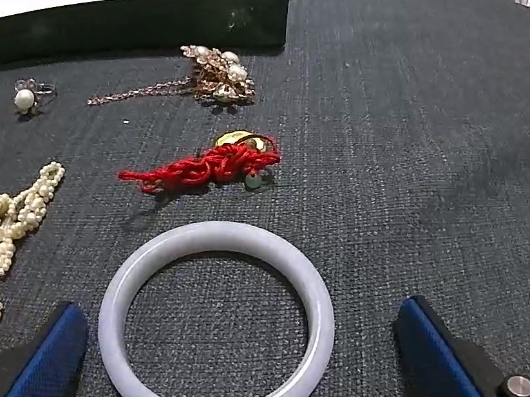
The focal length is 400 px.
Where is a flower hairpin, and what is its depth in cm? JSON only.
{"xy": [217, 77], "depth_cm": 19.1}
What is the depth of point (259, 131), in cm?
17.4
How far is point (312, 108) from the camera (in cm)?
18.6
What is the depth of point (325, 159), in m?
0.161
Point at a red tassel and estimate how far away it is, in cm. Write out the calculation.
Pixel: (231, 161)
Edge pixels: (140, 184), (277, 150)
Apparent size = √((277 − 140)² + (184 − 150)²) = 141 px
Real size ≈ 5.4 cm
Distance from the camera = focal length × real size ÷ apparent size = 400 × 5.4 ÷ 141 = 15.3 cm
